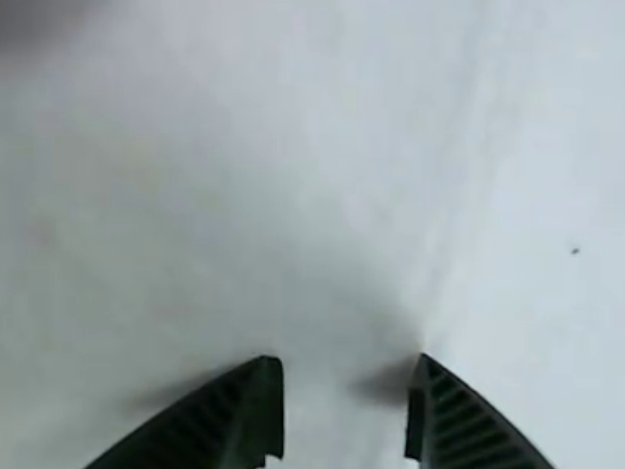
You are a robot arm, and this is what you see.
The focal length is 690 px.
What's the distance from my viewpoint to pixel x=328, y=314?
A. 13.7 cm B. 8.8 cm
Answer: A
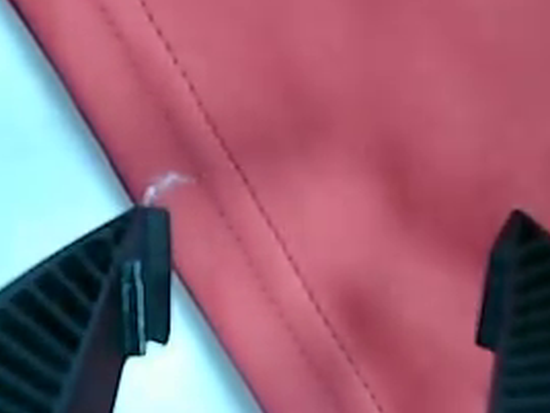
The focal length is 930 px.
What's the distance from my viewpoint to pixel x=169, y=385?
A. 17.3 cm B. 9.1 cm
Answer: A
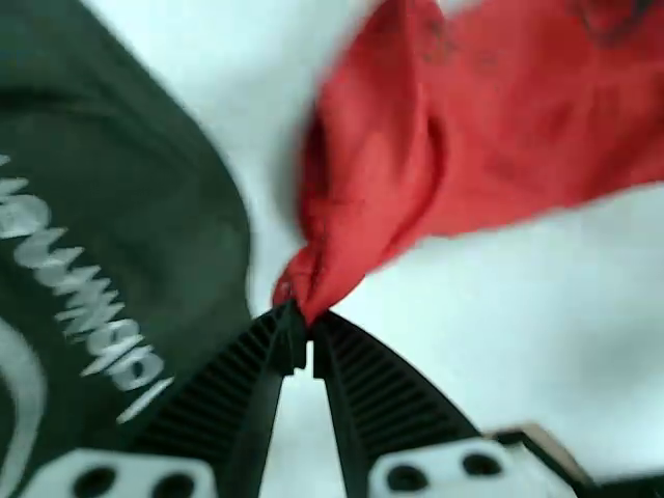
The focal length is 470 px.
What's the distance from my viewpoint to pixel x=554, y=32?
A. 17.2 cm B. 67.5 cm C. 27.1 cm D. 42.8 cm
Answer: A
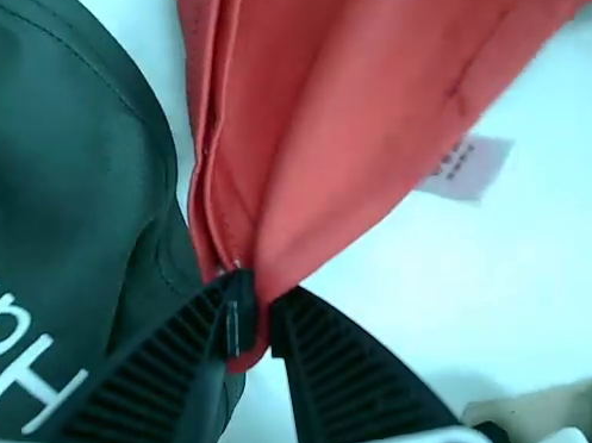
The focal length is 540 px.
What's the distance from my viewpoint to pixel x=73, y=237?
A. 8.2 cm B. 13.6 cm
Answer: B
